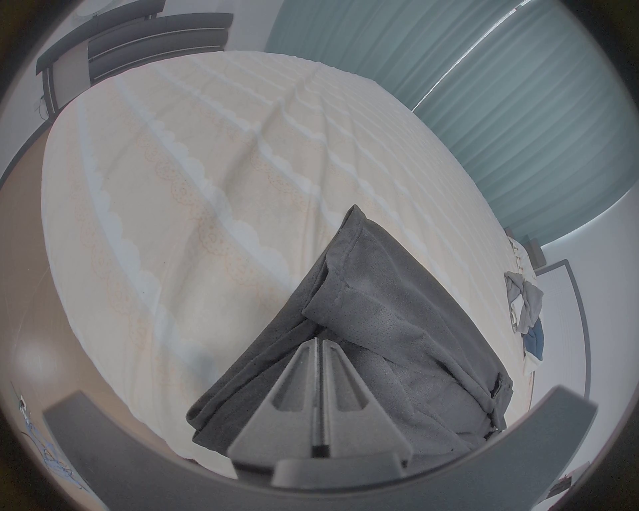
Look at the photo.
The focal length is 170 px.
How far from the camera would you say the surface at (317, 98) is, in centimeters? I'd estimate 25.1 centimeters.
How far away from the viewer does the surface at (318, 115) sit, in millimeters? Somewhere near 219 millimeters.
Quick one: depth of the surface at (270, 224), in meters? Around 0.127 meters.
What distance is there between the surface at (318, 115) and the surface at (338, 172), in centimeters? roughly 12.6 centimeters
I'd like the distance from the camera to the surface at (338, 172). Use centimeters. About 18.4 centimeters.
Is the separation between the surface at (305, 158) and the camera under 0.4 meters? yes
